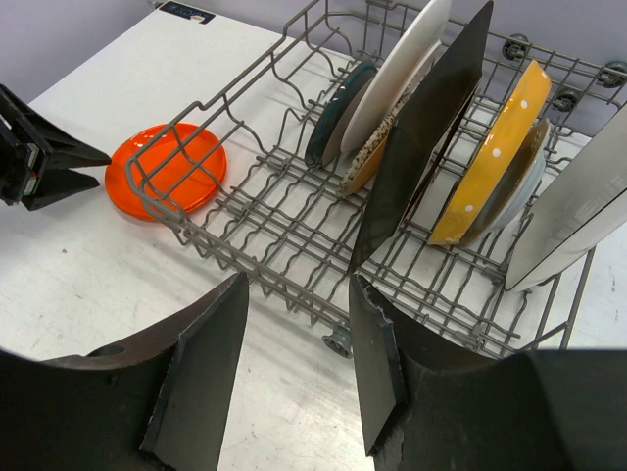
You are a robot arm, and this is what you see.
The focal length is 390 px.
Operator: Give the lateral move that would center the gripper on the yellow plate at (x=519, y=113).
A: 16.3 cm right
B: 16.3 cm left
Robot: A
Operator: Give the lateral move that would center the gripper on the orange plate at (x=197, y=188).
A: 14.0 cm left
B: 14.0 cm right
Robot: A
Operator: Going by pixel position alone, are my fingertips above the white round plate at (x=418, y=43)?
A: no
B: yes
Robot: A
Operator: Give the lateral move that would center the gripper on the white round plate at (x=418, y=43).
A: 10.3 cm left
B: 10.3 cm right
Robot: B
